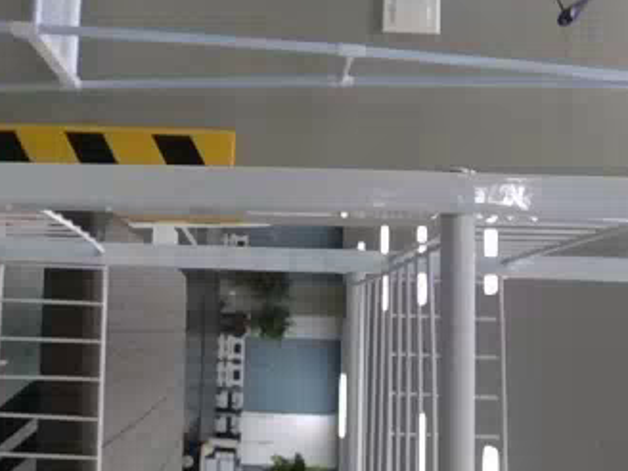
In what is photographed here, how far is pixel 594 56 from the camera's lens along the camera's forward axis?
1.634 meters

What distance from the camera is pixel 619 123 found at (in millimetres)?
1614

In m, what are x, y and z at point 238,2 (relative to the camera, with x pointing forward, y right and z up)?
(1.615, -0.165, 0.499)

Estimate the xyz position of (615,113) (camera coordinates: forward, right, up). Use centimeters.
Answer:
(161.6, 59.9, 24.4)

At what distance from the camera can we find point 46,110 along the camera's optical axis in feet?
5.125

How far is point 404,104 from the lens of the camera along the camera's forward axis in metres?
1.595

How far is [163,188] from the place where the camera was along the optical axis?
262 millimetres

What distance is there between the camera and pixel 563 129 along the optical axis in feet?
5.267

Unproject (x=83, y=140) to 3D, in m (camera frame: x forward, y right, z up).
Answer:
(1.548, -0.489, 0.201)

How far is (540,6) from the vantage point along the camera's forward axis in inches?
64.74

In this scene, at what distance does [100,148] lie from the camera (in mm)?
1548

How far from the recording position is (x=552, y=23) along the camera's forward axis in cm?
164.0
